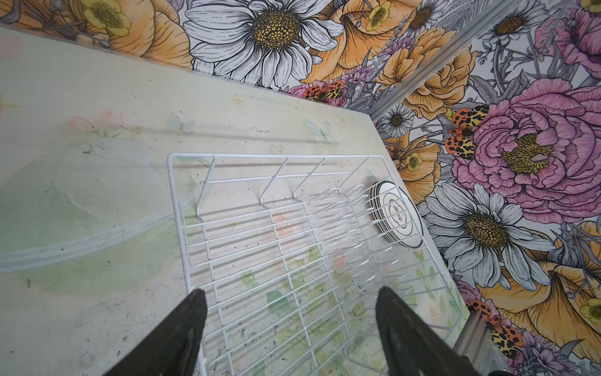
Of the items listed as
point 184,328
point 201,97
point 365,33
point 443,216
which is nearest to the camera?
point 184,328

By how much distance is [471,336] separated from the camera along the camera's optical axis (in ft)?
1.924

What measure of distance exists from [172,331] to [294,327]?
0.307 meters

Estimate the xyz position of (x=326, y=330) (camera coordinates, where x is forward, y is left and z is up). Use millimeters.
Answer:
(355, -56, -235)

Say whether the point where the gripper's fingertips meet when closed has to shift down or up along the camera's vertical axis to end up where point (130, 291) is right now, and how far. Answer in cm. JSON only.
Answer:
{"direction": "down", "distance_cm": 6.8}

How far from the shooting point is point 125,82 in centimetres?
34.7

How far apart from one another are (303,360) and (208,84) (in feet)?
1.631

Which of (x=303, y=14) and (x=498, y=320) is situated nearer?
(x=303, y=14)

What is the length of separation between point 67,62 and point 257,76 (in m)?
0.342

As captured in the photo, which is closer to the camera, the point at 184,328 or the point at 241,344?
the point at 184,328

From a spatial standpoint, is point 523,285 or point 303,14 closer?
point 303,14

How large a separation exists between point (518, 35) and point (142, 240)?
0.966 meters

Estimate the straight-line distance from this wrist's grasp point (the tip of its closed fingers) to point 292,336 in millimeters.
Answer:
276

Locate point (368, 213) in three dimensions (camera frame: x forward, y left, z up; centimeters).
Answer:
(55.7, -19.9, -8.0)

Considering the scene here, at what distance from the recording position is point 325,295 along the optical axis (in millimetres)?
383

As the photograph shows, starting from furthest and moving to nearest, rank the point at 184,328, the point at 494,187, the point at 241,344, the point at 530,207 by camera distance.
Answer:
the point at 494,187
the point at 530,207
the point at 241,344
the point at 184,328

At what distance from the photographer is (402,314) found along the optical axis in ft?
0.258

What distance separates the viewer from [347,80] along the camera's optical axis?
2.184 ft

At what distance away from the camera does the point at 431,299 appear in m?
0.555

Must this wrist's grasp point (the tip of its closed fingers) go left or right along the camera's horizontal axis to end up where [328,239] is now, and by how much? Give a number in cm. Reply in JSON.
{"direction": "right", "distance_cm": 7.5}

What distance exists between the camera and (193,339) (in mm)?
85

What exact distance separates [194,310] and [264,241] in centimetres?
28.0

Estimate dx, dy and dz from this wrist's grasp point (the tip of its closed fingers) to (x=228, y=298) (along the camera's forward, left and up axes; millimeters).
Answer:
(192, 87, -98)

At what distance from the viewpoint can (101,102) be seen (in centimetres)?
31.3

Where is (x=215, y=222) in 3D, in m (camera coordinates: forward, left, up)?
(0.328, 0.119, -0.060)

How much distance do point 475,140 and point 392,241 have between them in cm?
42.5

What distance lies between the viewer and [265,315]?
0.313 meters
